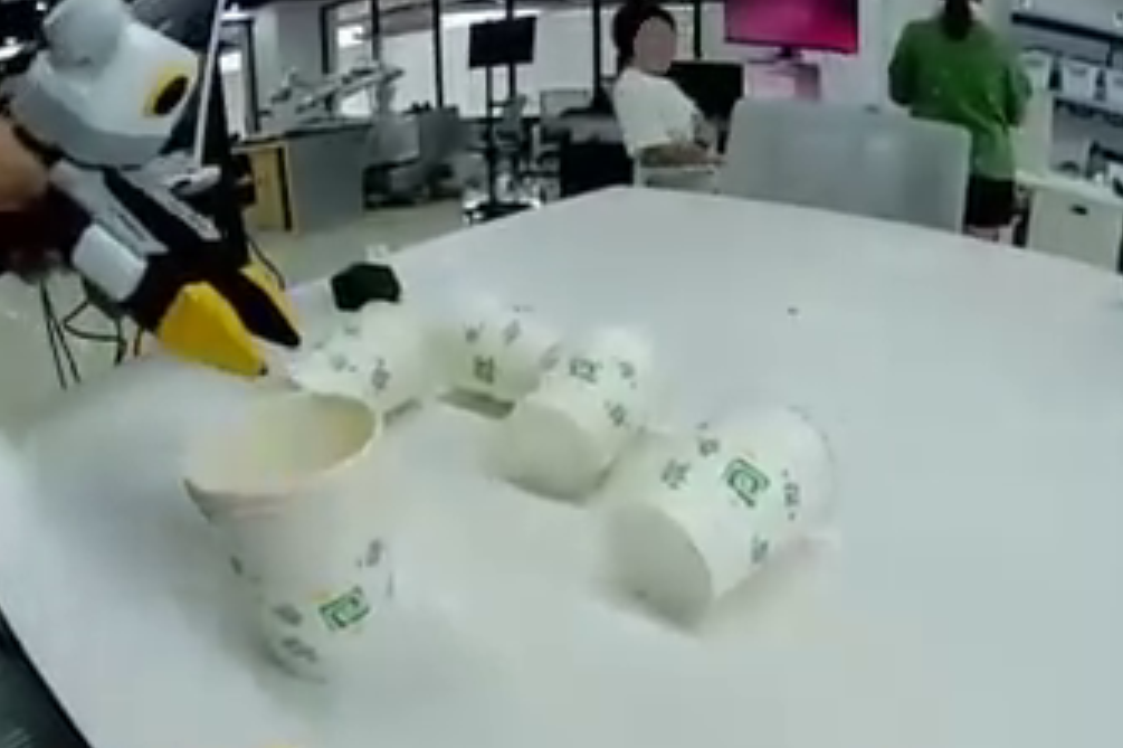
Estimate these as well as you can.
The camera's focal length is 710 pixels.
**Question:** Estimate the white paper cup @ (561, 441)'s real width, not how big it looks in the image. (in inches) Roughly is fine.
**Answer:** Roughly 2 inches.

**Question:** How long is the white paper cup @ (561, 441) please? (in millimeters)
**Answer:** Roughly 97 millimeters.

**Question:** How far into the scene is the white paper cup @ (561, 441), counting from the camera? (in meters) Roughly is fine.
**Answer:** Roughly 0.34 meters.

